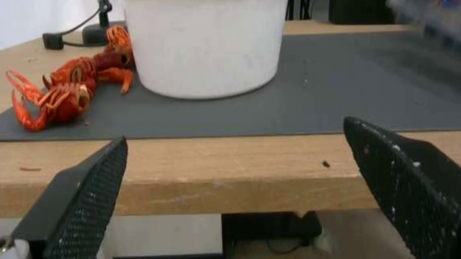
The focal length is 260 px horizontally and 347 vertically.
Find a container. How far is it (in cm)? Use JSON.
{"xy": [207, 37], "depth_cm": 25.2}
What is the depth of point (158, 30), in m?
0.260
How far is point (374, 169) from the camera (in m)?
0.098
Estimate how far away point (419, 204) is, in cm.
7.5
